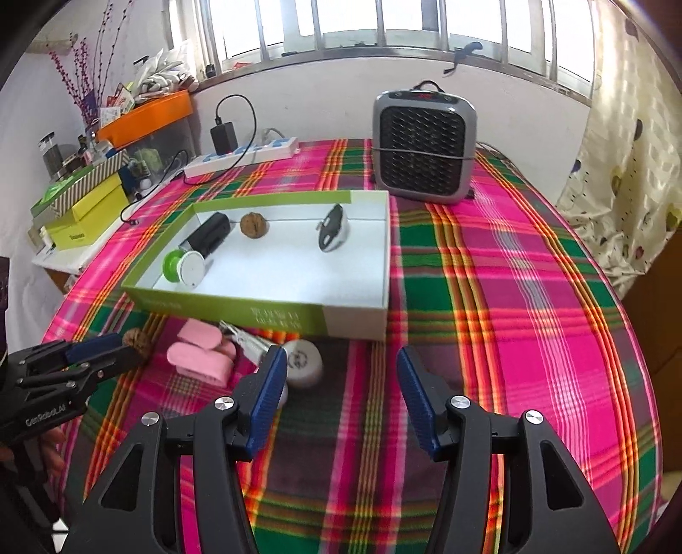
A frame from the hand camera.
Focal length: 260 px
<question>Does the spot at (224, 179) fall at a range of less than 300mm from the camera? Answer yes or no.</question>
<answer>no</answer>
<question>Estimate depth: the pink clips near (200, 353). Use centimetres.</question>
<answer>About 15.0cm from the camera.</answer>
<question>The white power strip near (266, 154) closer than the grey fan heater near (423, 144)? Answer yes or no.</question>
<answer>no</answer>
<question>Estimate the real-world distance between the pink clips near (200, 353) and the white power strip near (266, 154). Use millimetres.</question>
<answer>Looks like 417mm.</answer>
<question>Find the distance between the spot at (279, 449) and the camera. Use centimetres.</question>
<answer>Maybe 12.8cm.</answer>
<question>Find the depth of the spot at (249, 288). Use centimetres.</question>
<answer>21.7cm or so.</answer>
